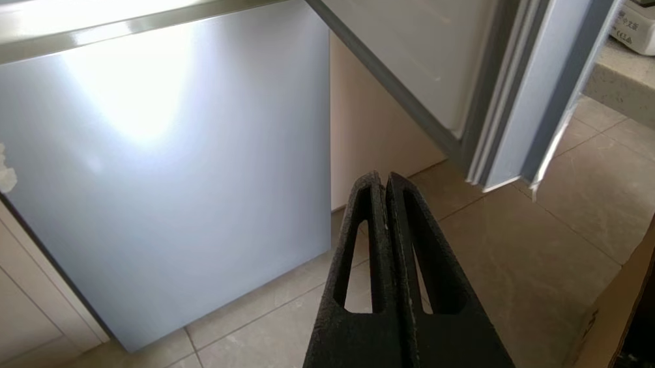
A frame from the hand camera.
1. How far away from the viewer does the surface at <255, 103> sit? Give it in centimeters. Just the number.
84.8
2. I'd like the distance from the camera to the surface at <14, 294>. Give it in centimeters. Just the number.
88.3
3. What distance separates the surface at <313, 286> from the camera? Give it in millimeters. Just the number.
1209
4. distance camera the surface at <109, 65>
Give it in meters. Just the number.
0.670
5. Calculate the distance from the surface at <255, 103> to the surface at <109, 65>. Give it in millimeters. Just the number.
263
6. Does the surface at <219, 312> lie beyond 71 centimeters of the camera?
yes
